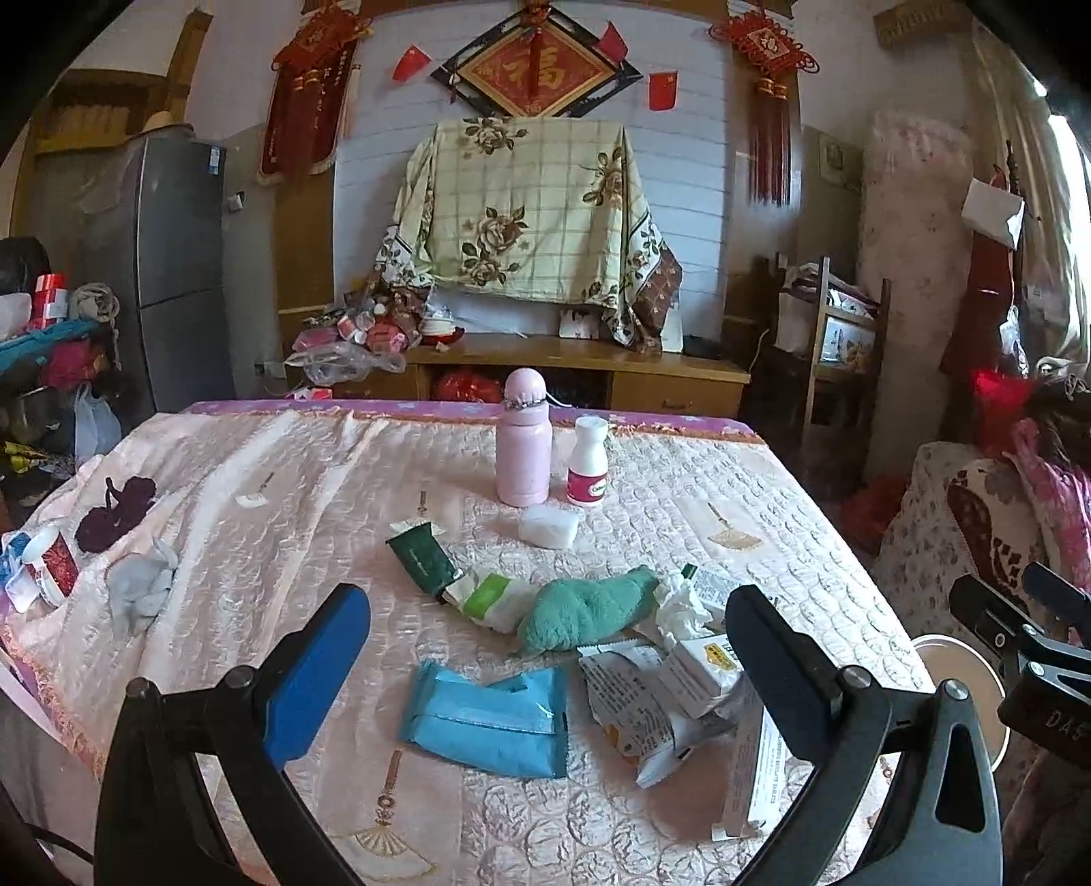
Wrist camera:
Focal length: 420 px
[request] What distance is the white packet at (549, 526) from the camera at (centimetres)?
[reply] 44.7 cm
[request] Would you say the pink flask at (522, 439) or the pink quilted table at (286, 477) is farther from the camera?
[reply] The pink quilted table
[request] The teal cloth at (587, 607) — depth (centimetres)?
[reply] 32.6 cm
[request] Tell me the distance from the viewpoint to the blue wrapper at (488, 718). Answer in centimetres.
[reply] 25.0 cm
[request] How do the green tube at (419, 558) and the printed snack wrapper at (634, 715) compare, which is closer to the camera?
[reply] The printed snack wrapper
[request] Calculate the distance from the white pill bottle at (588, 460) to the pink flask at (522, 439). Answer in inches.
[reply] 3.4 in
